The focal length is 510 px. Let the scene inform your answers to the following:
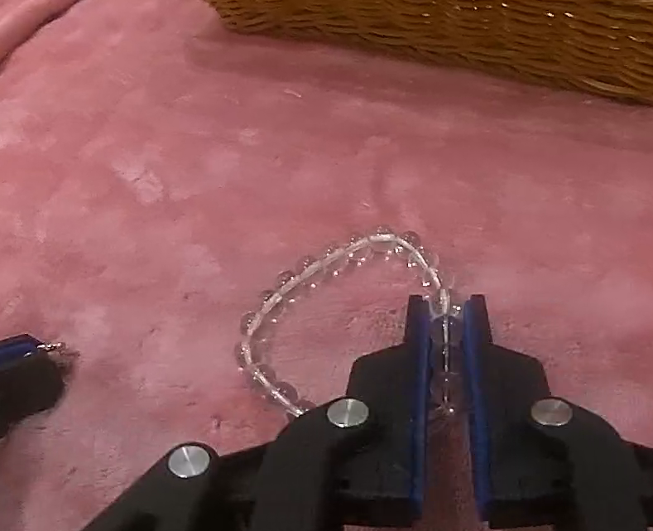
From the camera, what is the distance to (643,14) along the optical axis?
0.391 ft

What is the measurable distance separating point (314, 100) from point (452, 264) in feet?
0.32

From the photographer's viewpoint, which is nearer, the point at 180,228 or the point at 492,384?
the point at 492,384

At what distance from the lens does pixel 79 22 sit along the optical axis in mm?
299

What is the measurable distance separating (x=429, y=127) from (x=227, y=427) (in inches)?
4.76

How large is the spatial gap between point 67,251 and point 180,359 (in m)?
0.07

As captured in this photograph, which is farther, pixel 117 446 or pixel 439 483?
pixel 117 446

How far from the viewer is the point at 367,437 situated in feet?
0.27

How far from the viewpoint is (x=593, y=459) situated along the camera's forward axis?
0.216ft

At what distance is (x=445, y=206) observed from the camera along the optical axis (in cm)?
15.2

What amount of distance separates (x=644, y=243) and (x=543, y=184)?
38mm

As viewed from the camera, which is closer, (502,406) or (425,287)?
(502,406)

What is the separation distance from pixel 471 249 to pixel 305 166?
66mm

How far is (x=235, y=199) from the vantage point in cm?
17.1

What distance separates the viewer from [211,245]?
0.16 metres

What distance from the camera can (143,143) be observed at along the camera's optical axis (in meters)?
0.20

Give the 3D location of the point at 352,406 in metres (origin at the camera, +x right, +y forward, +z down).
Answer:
(0.004, 0.087, 0.024)

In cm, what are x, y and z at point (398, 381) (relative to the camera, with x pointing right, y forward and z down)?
(1.3, 9.5, 2.2)

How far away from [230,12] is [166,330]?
0.555 ft

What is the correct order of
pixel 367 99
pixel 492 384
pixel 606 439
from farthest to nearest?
pixel 367 99 → pixel 492 384 → pixel 606 439

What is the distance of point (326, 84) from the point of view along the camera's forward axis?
0.660 ft

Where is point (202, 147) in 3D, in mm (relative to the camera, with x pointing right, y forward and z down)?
(-49, 191, -43)

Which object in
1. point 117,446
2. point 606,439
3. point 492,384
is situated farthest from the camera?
point 117,446
